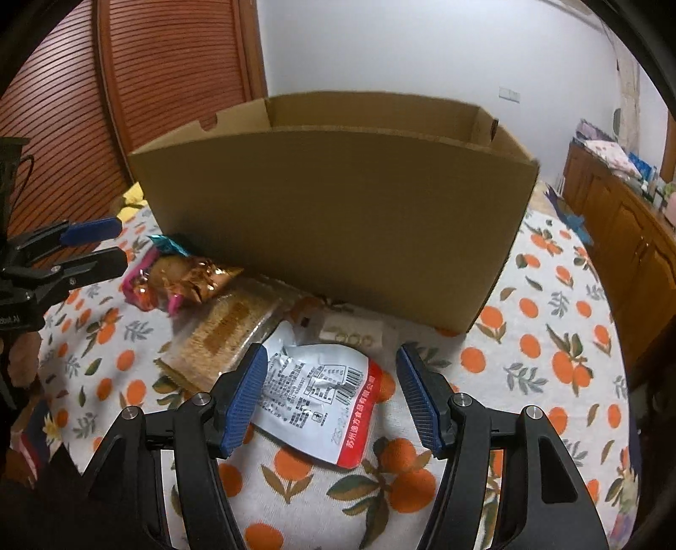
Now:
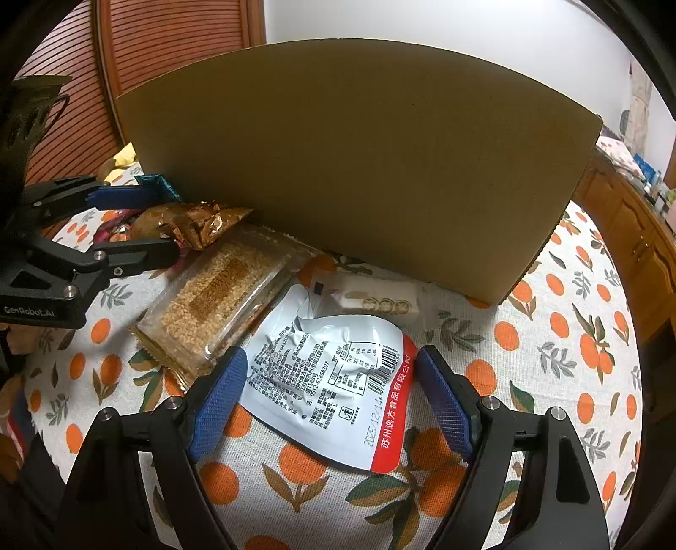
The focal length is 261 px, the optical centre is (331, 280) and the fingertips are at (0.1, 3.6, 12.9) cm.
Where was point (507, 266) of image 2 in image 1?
[468, 298]
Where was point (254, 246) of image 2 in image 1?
[253, 291]
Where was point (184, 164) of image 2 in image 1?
[191, 218]
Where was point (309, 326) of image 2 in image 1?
[292, 352]
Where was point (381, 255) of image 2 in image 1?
[359, 296]
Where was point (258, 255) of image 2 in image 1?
[257, 299]
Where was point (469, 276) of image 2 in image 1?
[435, 310]
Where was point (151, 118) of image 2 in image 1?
[159, 180]
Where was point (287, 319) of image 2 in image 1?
[276, 347]
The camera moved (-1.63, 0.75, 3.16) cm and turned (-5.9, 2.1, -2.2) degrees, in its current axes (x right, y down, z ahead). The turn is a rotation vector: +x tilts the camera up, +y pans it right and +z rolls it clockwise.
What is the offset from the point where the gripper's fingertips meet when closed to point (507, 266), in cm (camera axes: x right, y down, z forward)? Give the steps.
In image 1: (468, 298)
Lens distortion: too large to triangulate
Depth by eye ≈ 11.2 cm
Right of the camera ≈ 9.1 cm
Down from the camera ≈ -0.7 cm
Offset = (right, down, depth) − fingertips = (9.1, -0.7, 11.2) − (0.1, 3.6, 12.9) = (9.0, -4.3, -1.7) cm
Between the fingers? no
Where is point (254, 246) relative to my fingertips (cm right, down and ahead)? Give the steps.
In image 1: (253, 291)
Lens distortion: too large to triangulate
Depth by eye ≈ 14.2 cm
Right of the camera = (x − centre x) × depth ÷ focal length = (254 − 331) × 14.2 ÷ 261 = -4.2 cm
Down from the camera = (y − centre y) × depth ÷ focal length = (246 − 280) × 14.2 ÷ 261 = -1.8 cm
Offset = (right, down, depth) − fingertips = (-4.2, -1.8, 14.2) − (0.1, 3.6, 12.9) = (-4.3, -5.4, 1.3) cm
Between the fingers? no
